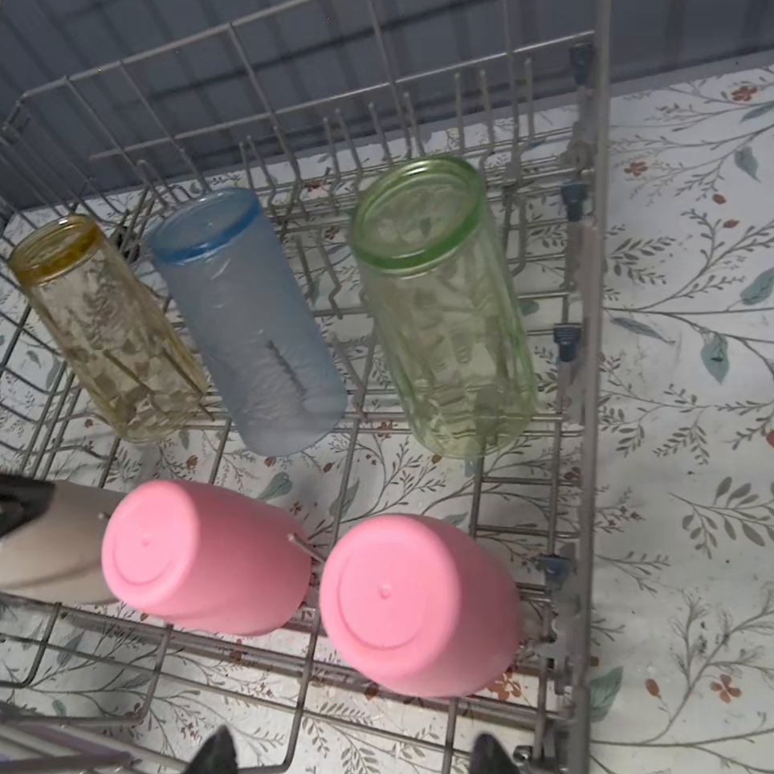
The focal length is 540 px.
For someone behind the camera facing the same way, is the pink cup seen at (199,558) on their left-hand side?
Yes.
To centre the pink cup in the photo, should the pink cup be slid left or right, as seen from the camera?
Right.
